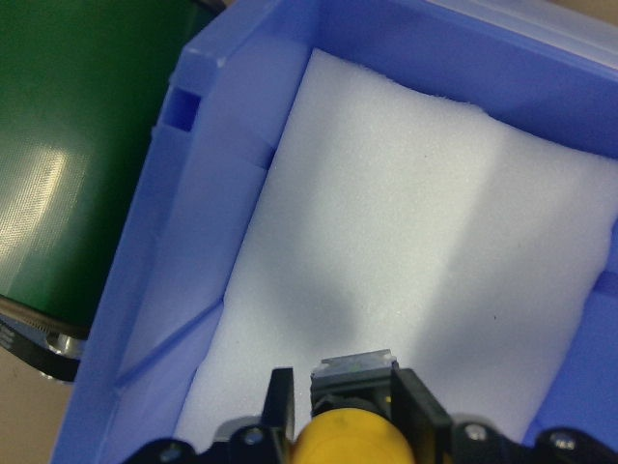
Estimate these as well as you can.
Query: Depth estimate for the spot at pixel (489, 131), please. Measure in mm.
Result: 218 millimeters or so.
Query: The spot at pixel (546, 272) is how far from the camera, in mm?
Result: Roughly 221 millimeters.
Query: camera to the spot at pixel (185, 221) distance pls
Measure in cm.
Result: I'd say 13.6 centimeters.
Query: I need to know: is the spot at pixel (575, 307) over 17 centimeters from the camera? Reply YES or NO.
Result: YES
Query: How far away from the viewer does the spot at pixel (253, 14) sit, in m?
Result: Roughly 0.138 meters.
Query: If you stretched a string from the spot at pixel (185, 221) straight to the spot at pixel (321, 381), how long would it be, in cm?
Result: Looks like 7.2 centimeters.
